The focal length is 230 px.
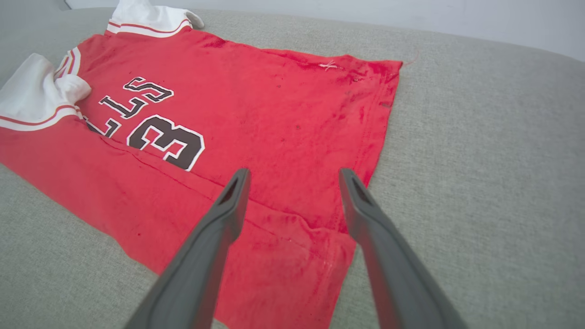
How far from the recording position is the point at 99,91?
0.857 ft

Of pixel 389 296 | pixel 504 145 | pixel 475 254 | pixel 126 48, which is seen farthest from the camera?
pixel 126 48

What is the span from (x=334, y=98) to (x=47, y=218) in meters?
0.287

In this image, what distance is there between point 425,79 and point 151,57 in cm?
33.4

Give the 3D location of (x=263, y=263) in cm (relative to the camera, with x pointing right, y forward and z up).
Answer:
(-1.9, 15.3, -7.0)

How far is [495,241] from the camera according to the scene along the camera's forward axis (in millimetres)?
149

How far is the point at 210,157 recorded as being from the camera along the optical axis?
19.6 cm

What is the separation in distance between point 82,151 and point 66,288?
118 mm

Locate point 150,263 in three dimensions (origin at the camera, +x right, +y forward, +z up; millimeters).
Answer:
(-103, 160, -74)

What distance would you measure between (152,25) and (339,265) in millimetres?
387

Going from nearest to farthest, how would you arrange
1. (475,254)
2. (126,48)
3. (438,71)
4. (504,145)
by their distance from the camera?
(475,254) < (504,145) < (438,71) < (126,48)

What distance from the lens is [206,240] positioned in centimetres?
7.0

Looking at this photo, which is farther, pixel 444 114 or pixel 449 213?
pixel 444 114

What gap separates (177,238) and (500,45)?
0.426m

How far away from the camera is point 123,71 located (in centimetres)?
27.8

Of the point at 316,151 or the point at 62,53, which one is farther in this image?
the point at 62,53

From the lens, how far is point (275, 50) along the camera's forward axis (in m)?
0.268

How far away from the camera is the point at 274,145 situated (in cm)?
19.8

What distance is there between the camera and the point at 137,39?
1.014 feet

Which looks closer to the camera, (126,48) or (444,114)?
(444,114)

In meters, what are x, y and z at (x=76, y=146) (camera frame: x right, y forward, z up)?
(-0.206, 0.207, 0.014)

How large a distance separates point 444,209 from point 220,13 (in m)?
0.430

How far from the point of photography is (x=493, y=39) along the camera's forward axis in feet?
1.339
